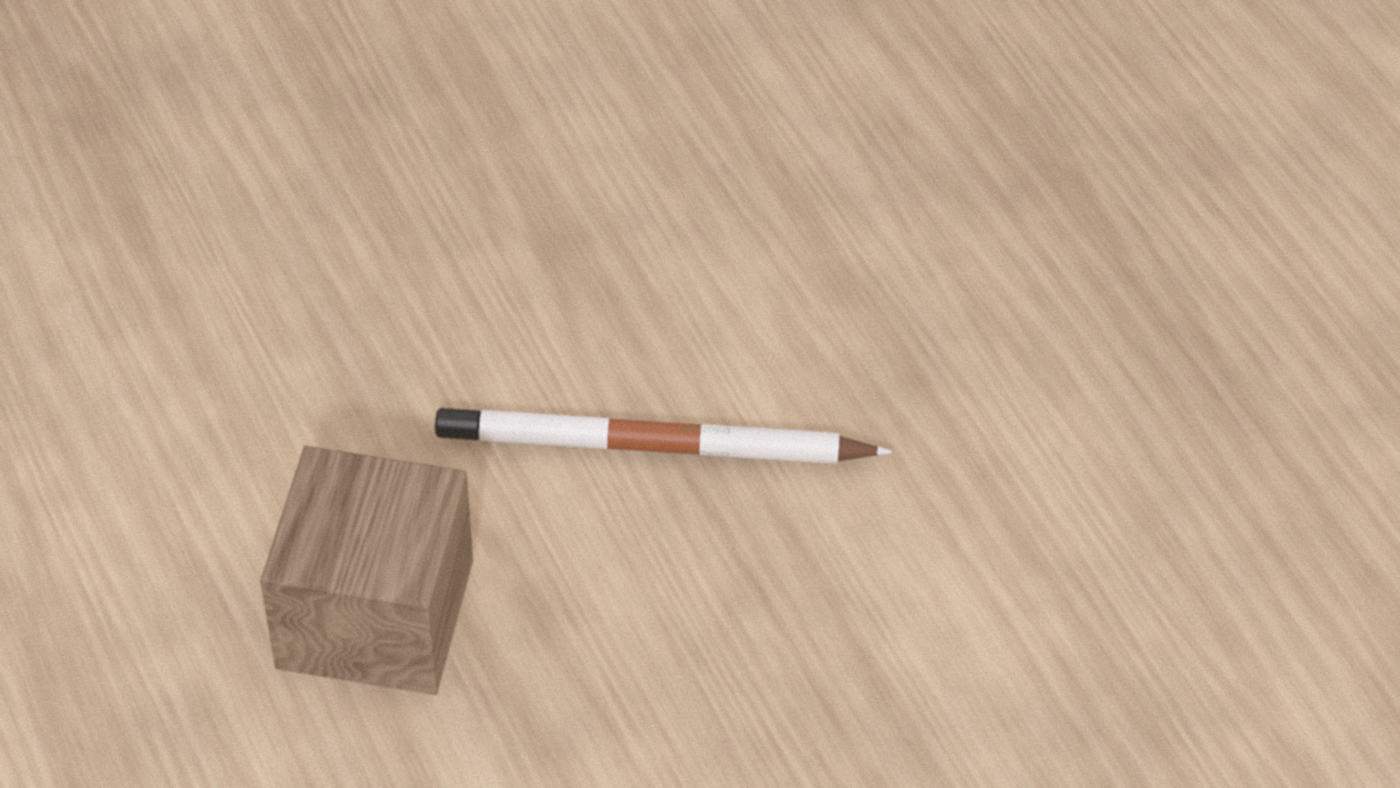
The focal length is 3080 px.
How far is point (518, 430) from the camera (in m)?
0.971
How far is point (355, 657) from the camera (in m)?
0.910
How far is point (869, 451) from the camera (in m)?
0.971
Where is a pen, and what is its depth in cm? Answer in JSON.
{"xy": [650, 436], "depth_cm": 97.0}
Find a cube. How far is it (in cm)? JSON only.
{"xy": [368, 569], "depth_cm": 88.8}
